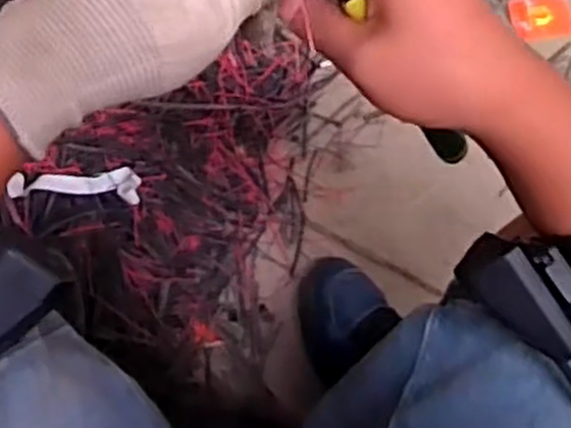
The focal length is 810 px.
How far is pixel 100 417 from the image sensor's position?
1.529 feet

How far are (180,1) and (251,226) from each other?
57.1cm

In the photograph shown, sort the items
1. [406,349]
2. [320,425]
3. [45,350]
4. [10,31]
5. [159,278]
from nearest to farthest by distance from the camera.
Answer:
[10,31] < [45,350] < [406,349] < [320,425] < [159,278]

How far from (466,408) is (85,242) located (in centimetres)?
46.0

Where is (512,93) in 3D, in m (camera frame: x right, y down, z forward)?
(0.099, -0.053, 0.354)

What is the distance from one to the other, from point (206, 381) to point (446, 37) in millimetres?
599

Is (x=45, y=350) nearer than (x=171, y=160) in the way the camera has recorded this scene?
Yes

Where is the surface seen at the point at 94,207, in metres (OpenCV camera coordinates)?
(-0.192, -0.007, 0.813)

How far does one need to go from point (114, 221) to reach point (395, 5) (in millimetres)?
526

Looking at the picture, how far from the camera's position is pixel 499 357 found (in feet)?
1.543

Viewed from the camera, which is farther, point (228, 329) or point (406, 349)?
point (228, 329)

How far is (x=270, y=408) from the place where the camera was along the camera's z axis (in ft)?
2.906

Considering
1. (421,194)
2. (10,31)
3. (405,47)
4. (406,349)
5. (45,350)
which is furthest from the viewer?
(421,194)

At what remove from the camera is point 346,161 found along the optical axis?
0.902 meters

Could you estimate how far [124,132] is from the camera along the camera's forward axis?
0.830 m

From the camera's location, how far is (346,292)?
0.831m

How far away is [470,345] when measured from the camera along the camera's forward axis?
0.491 meters

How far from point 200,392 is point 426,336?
40.7 cm

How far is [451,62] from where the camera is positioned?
1.150ft

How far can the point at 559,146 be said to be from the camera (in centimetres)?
35.8

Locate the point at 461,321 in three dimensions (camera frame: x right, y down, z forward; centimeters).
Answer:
(10.8, 6.6, 50.2)

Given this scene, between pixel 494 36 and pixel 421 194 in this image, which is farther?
pixel 421 194

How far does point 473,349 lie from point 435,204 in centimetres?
44.0
